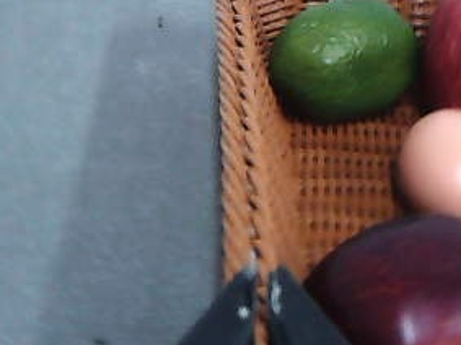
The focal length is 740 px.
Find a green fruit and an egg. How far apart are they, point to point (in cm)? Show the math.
Green fruit: pixel (342, 59), depth ≈ 33.5 cm
Egg: pixel (455, 168), depth ≈ 28.8 cm
Offset in the image plane ≈ 6.0 cm
Depth offset = 33.5 - 28.8 = 4.7 cm
Total distance = √(offset in the image plane² + depth offset²) = √(6.0² + 4.7²) = 7.6 cm
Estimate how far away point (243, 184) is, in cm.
23.3
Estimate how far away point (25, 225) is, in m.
0.300
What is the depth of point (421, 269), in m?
0.201
